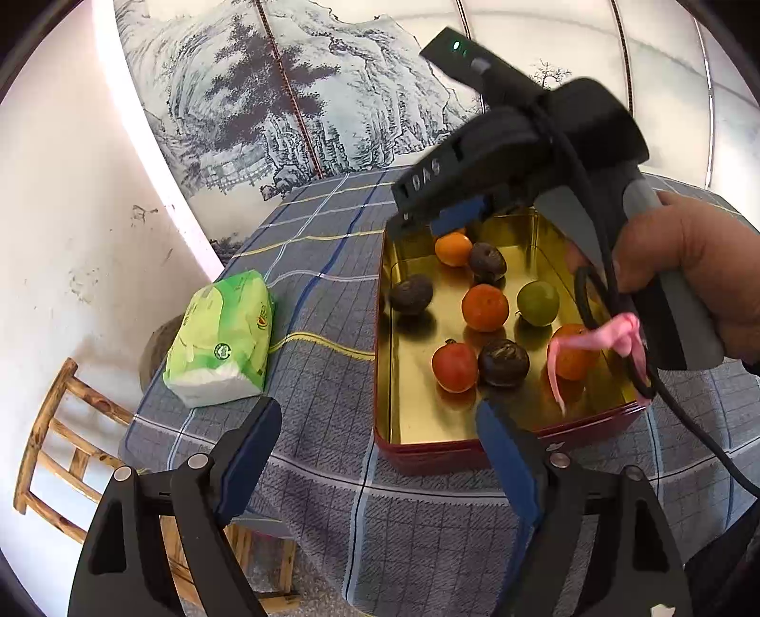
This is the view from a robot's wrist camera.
[request] Sweeping the gripper from the image's right edge toward its left edge, which object does it meet first, the green tissue pack or the green fruit at [537, 303]?
[reply] the green fruit
[request] Measured horizontally, which is nearer the right border of the photo: the green tissue pack or the green fruit at [537, 303]?
[reply] the green fruit
[request] At the same range, which of the red fruit at [455, 366] or the green tissue pack would return fewer points to a depth camera?
[reply] the red fruit
